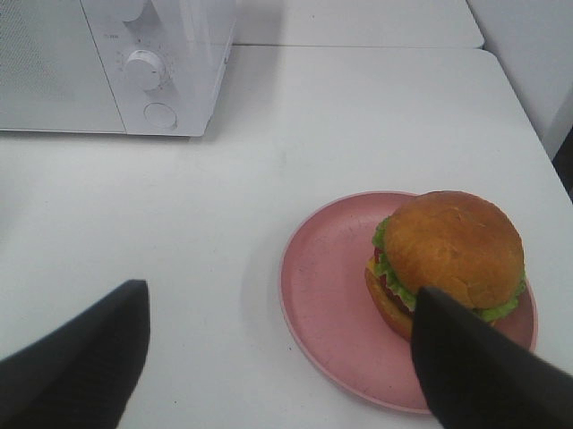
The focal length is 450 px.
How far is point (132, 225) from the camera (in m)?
0.468
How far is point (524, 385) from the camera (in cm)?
7.6
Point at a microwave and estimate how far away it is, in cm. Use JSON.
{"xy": [116, 63], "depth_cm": 46.1}
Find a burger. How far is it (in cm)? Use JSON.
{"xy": [452, 250], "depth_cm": 29.5}
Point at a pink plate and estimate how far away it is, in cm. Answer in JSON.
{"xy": [327, 304], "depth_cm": 36.9}
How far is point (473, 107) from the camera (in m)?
0.562
